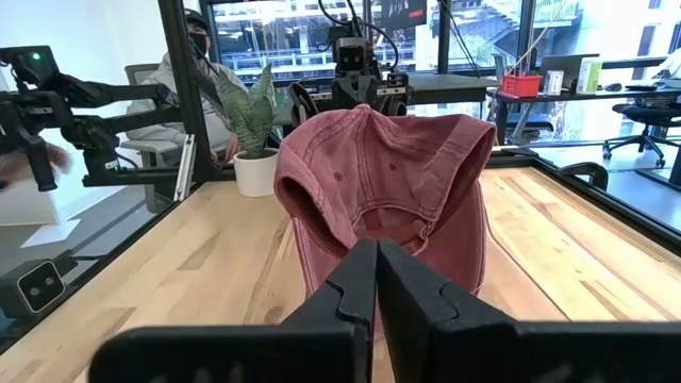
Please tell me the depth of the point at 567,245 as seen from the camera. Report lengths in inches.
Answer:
The depth is 17.8 in.
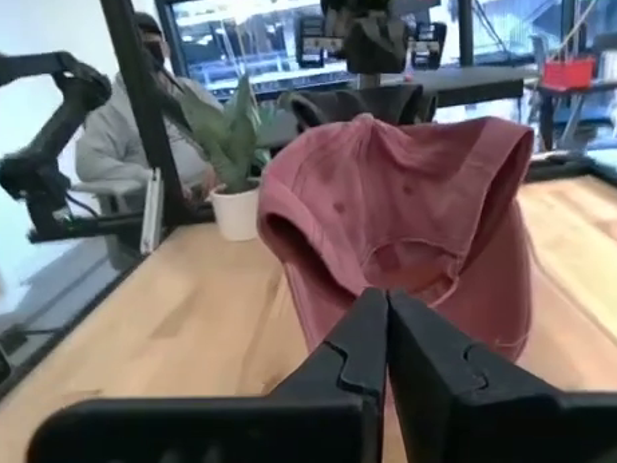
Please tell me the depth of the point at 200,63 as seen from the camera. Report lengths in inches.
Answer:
The depth is 146.2 in.
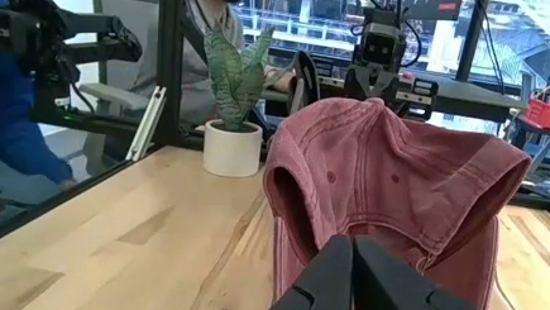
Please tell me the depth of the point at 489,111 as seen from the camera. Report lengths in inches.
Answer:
The depth is 42.7 in.
